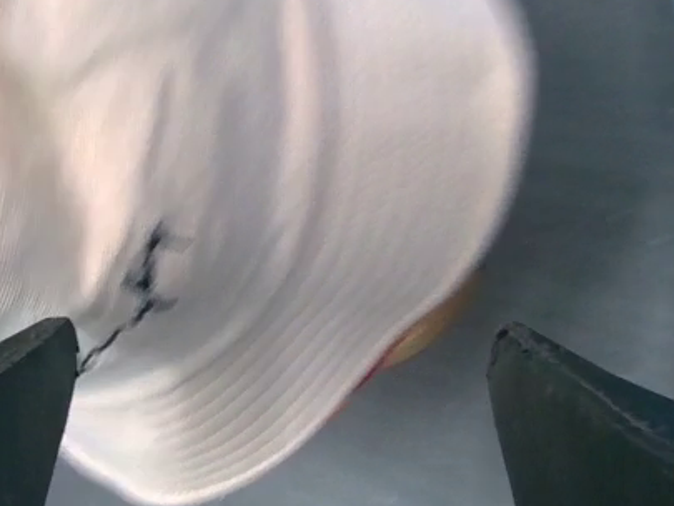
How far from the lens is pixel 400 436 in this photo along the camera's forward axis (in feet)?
1.190

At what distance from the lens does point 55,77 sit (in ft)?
0.483

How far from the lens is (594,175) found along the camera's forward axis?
350 millimetres

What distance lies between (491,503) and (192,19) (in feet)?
0.869

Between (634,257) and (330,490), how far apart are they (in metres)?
0.187

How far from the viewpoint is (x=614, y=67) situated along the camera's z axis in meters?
0.358

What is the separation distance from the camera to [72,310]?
6.14 inches

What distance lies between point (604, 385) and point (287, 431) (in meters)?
0.149

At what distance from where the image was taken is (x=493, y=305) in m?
0.357

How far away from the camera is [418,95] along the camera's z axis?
0.193 meters

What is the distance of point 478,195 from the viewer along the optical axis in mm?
209

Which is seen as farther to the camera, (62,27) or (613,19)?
(613,19)

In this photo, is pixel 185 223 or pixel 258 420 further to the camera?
pixel 258 420

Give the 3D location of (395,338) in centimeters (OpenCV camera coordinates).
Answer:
(1.8, 2.8, 23.3)

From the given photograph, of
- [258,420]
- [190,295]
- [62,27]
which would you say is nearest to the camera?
[62,27]

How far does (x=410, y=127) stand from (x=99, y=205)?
3.38 inches

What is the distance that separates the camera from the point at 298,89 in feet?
0.578

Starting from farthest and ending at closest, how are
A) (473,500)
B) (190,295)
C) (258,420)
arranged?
(473,500) > (258,420) > (190,295)

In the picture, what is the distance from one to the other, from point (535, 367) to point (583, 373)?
0.039 feet

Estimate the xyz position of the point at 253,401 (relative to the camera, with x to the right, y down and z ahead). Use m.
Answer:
(-0.027, 0.047, 0.228)

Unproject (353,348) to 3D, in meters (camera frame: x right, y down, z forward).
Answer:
(0.005, 0.030, 0.228)

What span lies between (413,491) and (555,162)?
175 millimetres

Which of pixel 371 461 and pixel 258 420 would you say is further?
pixel 371 461
